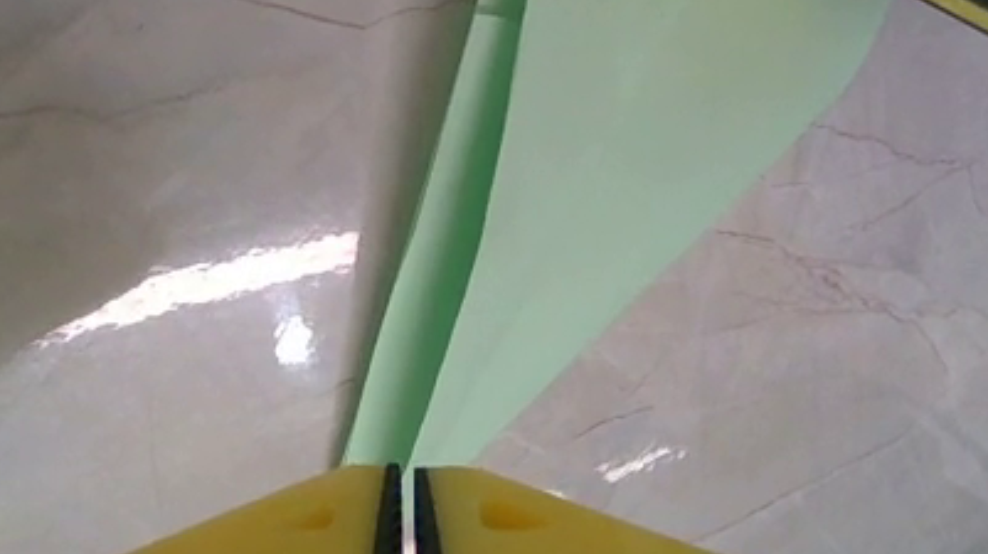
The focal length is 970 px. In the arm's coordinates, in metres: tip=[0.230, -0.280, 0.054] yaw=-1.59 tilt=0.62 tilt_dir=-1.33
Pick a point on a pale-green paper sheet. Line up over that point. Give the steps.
Pale-green paper sheet: pixel (664, 33)
Going straight down, the gripper lands at: (238, 355)
Error right in the picture ~ 0.071 m
Error up in the picture ~ 0.033 m
Picture right, in the arm's axes = (cos(yaw), sin(yaw)) = (cos(-1.59), sin(-1.59)) = (-0.019, -1.000)
Picture up, in the arm's axes = (-sin(yaw), cos(yaw)) = (1.000, -0.019)
Move = error right * picture right + error up * picture up = 0.071 * (-0.019, -1.000) + 0.033 * (1.000, -0.019) = (0.032, -0.072) m
New position = tip + move = (0.230, -0.280) + (0.032, -0.072) = (0.262, -0.352) m
Length of the move = sqrt(0.032**2 + (-0.072)**2) = 0.079 m
Lined up to begin with (within 0.02 m)? 0.079 >= 0.02, so no
